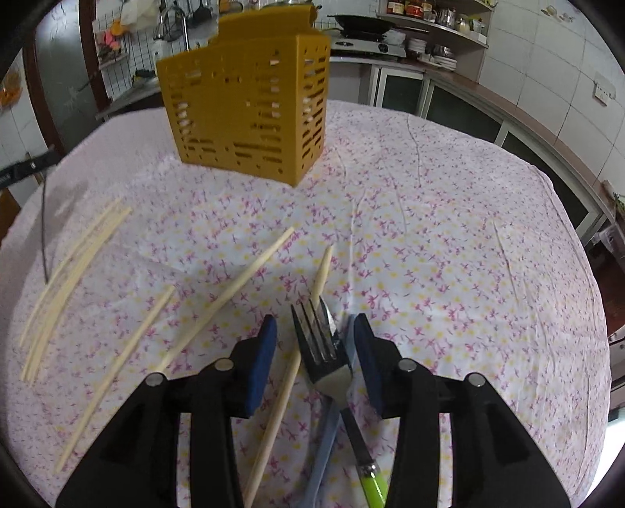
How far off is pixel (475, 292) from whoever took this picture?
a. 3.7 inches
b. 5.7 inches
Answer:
b.
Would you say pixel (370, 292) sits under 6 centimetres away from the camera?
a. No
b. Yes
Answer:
a.
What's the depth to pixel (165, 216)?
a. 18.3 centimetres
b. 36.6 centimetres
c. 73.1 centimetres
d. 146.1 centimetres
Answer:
a.
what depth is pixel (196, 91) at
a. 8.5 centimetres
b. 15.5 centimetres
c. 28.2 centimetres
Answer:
b.
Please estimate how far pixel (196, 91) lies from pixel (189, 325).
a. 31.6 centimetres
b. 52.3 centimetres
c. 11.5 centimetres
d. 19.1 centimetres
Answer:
d.
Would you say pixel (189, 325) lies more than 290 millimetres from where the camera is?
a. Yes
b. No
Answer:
b.
